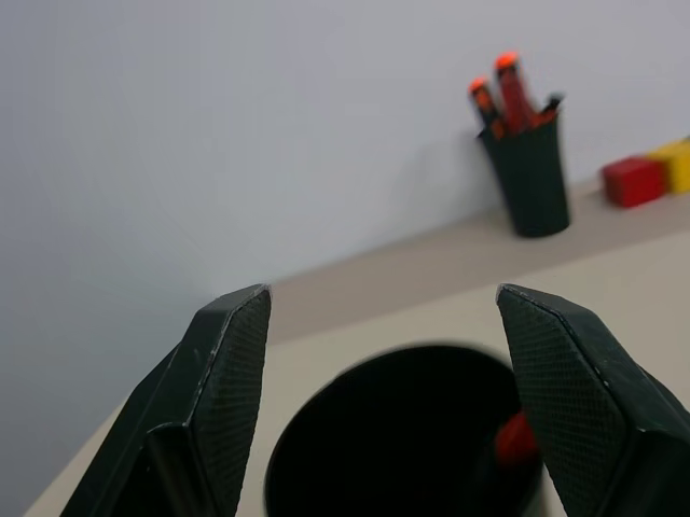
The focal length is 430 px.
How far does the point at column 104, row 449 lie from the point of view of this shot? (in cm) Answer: 5.8 cm.
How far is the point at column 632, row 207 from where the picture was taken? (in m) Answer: 0.443 m.
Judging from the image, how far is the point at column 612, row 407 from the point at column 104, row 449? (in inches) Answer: 2.8 in.
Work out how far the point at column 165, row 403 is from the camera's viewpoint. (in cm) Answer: 6.1 cm.
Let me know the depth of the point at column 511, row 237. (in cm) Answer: 49.3 cm.
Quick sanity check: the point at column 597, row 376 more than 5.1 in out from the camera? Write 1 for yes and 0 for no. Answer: 0
